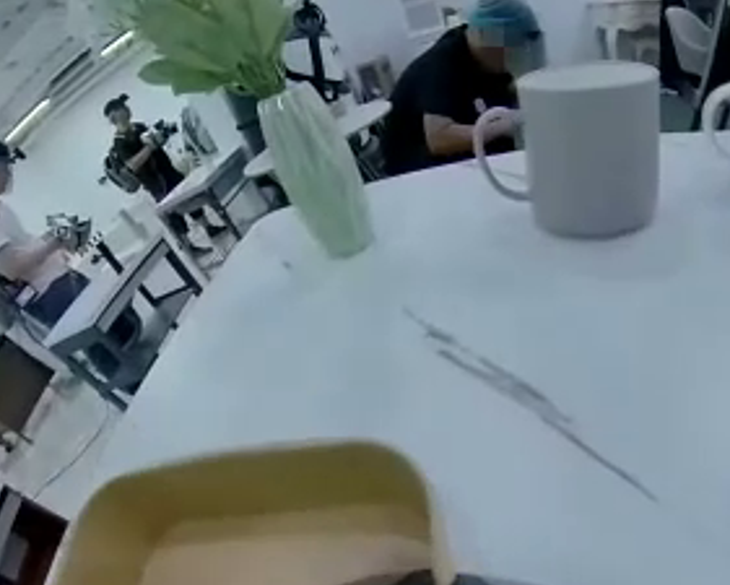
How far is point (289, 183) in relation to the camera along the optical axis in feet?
0.96

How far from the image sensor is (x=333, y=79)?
2.23 m

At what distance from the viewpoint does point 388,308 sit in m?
0.25

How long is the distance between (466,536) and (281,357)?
0.542ft

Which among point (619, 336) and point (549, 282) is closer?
point (619, 336)

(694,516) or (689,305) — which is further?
(689,305)

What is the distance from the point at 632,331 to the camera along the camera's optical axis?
6.23 inches

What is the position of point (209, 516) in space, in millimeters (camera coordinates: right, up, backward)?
(-79, -101, -165)

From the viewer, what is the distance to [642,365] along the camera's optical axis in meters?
0.14

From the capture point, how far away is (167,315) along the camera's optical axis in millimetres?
2122

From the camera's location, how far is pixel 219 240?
3013 mm

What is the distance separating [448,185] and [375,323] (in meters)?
0.18

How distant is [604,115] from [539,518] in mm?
199

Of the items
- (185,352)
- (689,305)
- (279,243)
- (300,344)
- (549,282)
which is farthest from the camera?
(279,243)

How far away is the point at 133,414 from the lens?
279 millimetres

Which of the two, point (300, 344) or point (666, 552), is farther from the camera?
point (300, 344)

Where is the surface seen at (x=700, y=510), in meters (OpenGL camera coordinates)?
(0.112, -0.070, -0.087)

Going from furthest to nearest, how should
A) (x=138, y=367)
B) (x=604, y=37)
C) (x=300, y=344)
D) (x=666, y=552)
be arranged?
(x=604, y=37), (x=138, y=367), (x=300, y=344), (x=666, y=552)

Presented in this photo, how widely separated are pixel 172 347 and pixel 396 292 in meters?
0.20

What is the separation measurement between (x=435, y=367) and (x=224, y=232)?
3086mm

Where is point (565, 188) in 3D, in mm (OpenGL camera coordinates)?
(115, 67, -217)

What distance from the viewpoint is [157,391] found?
0.945 ft

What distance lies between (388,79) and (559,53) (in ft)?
4.77
